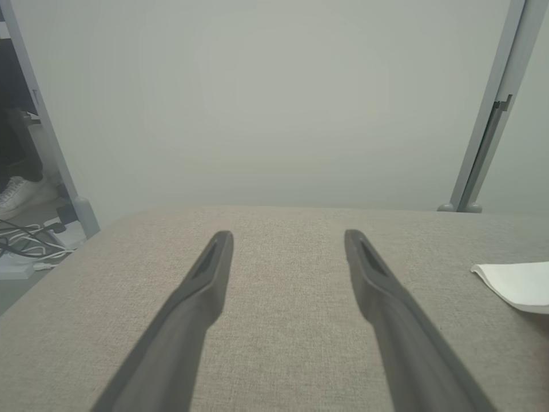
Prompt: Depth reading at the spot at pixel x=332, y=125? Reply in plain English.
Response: 631 millimeters.

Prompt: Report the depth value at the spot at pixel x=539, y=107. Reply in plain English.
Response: Looks like 565 millimeters.

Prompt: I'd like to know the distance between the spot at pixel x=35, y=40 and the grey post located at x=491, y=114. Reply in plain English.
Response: approx 985 millimeters

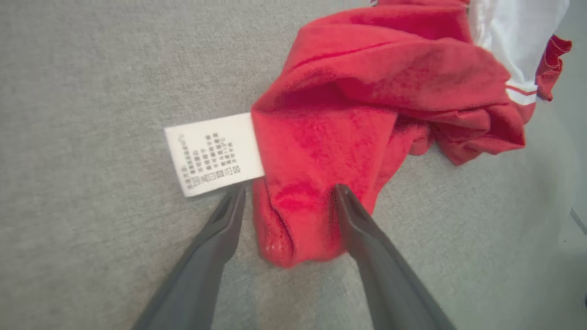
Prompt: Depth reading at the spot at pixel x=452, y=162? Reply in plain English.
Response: 169 millimeters.

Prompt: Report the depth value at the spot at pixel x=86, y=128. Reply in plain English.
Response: Looks like 89 millimeters.

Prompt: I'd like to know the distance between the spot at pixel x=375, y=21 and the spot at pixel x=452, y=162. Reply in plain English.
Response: approx 123 millimeters

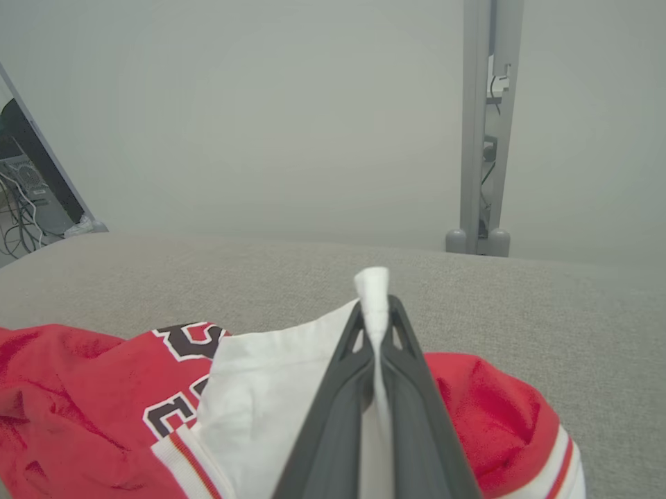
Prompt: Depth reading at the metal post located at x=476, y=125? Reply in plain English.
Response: 532 millimeters.

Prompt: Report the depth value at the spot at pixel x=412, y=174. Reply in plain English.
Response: Looks like 610 millimeters.

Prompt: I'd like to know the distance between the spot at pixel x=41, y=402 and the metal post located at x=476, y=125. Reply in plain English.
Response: approx 583 millimeters

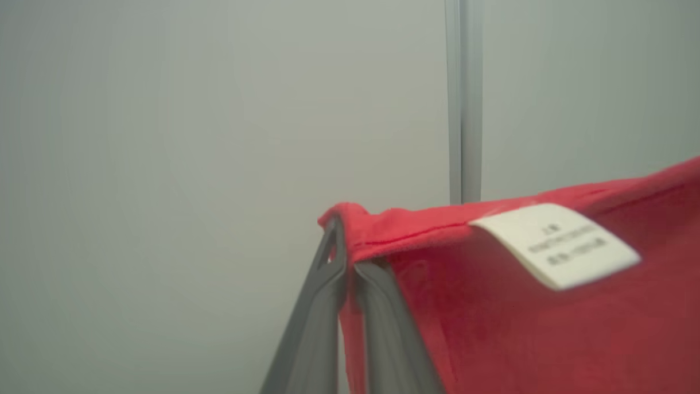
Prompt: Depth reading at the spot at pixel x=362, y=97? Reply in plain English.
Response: 485 millimeters.

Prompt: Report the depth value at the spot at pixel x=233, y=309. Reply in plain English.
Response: Looks like 479 millimeters.

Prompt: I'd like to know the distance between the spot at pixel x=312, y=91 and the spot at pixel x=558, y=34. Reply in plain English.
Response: approx 524 millimeters

